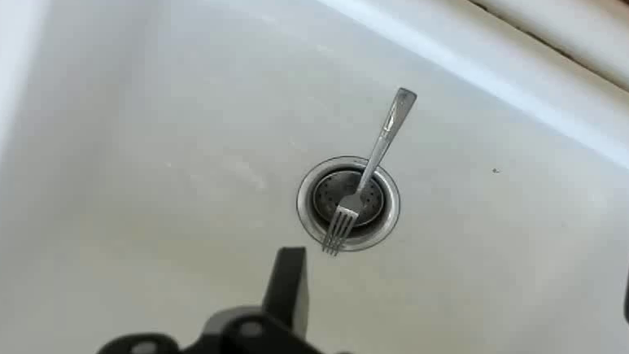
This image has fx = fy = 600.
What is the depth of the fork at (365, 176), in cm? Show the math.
Physical size ≈ 20.8 cm
Opposite edges: (326, 252), (410, 91)
Apparent size = √((410 - 326)² + (252 - 91)²) = 182 px
Depth = focal length × physical size / apparent size = 600 × 20.8 / 182 = 68.6 cm
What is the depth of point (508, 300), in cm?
71.2
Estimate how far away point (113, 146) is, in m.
0.621
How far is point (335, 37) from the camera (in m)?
0.590
